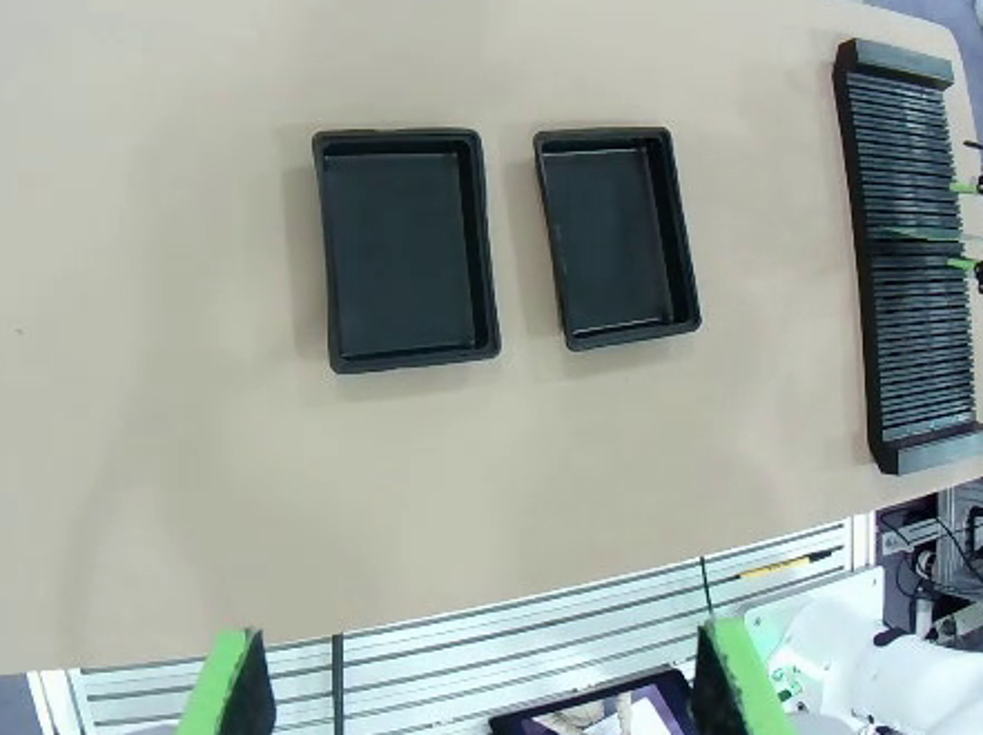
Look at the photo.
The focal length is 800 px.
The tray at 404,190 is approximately 13.1 cm in width.
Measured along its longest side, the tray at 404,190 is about 19.0 cm.
